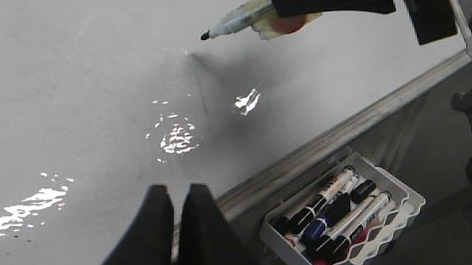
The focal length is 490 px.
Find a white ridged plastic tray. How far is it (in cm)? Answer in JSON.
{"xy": [409, 200], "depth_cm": 64.7}
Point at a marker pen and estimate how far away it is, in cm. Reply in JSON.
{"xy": [329, 190], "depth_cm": 58.3}
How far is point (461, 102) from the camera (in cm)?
110.4
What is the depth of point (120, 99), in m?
0.33
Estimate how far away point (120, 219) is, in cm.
30.9
